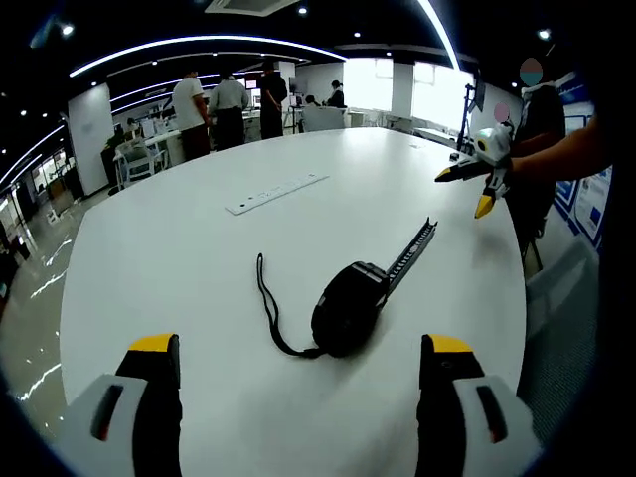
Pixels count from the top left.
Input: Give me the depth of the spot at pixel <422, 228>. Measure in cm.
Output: 35.6 centimeters
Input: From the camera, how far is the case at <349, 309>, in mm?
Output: 163 millimeters
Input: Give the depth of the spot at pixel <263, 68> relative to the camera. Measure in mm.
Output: 2343 millimeters
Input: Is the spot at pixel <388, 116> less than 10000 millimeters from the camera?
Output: yes
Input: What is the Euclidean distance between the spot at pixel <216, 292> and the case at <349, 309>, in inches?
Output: 7.1 inches
